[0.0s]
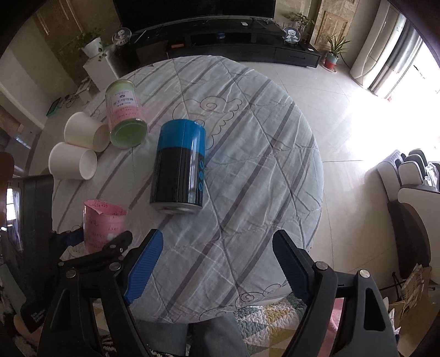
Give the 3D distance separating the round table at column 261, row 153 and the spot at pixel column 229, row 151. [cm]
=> 4.9 cm.
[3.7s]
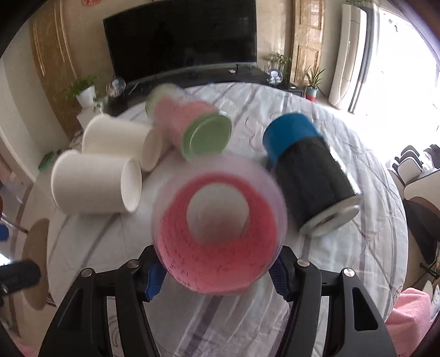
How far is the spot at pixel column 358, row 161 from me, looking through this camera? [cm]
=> 18.5 cm.
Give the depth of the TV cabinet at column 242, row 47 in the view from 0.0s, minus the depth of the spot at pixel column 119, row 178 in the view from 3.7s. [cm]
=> 102.3 cm.
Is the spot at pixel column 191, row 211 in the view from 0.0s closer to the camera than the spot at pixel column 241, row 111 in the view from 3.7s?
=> Yes.
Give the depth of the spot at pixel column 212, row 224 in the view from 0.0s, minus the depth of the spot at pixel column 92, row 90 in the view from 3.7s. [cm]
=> -83.5 cm.
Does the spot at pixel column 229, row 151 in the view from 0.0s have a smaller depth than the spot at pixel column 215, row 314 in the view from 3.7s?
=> No.
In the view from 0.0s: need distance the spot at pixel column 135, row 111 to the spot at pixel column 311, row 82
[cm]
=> 174.8 cm.
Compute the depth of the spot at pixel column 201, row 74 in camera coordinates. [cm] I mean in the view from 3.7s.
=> 140.2 cm.
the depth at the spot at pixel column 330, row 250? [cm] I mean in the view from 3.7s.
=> 12.4 cm.
